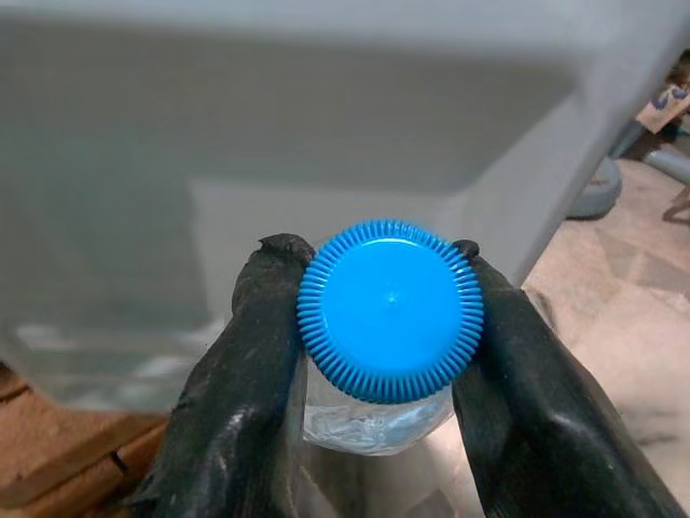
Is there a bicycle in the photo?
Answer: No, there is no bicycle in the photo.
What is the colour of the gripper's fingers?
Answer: Black
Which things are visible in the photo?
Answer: The photo shows a capped clear container held between two gripper fingers, a large pale grey surface, some reddish-brown blocks and a light-coloured floor.
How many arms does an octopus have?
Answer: An octopus has eight arms.
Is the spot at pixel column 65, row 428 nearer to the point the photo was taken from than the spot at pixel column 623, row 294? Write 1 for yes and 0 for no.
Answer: 1
